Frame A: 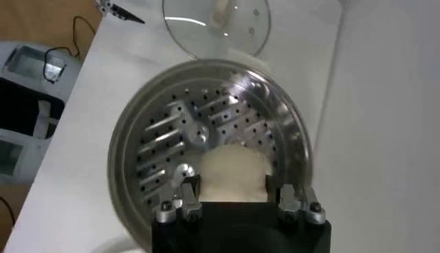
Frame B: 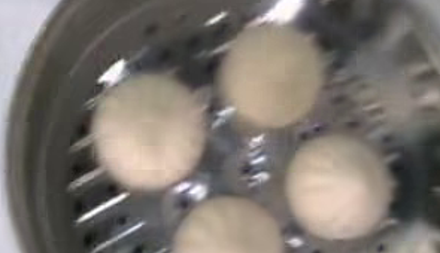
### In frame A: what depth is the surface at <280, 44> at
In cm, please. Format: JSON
{"result_cm": 61.1}

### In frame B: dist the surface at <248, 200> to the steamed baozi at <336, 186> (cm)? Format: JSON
{"result_cm": 6.2}

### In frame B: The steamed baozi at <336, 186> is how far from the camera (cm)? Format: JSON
{"result_cm": 32.2}

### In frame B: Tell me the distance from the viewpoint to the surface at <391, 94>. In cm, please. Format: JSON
{"result_cm": 35.7}

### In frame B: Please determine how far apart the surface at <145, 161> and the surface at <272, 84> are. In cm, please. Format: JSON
{"result_cm": 10.5}

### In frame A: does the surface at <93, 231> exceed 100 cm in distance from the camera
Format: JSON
{"result": false}

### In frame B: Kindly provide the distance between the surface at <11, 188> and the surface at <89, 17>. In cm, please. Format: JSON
{"result_cm": 11.7}

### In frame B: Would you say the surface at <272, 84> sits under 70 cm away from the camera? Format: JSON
{"result": true}

